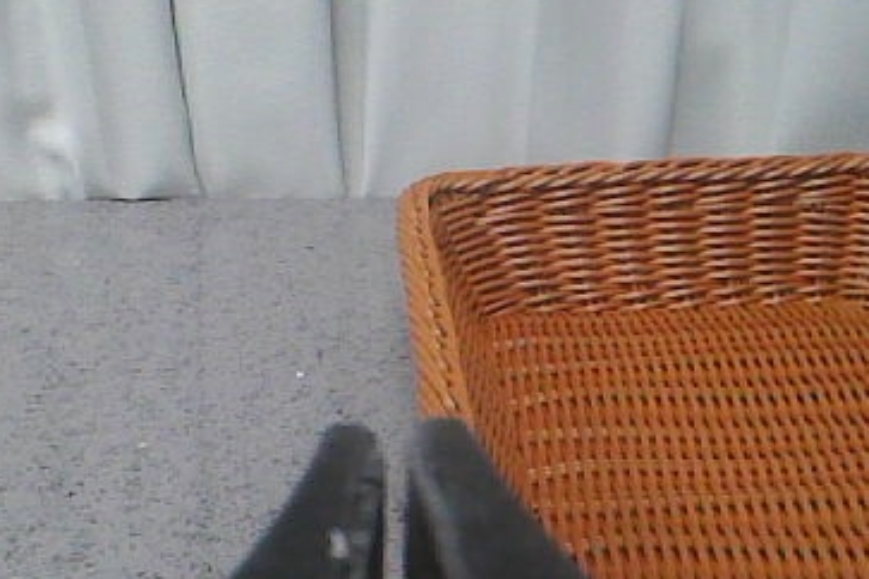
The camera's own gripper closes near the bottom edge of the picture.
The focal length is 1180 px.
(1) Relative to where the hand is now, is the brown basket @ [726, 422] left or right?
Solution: To line up with the brown basket @ [726, 422], the gripper must shift right.
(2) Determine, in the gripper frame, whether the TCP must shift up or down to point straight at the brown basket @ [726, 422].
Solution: In gripper coordinates, the vertical direction toward the brown basket @ [726, 422] is down.
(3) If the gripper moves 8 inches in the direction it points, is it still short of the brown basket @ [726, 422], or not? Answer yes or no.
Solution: Yes
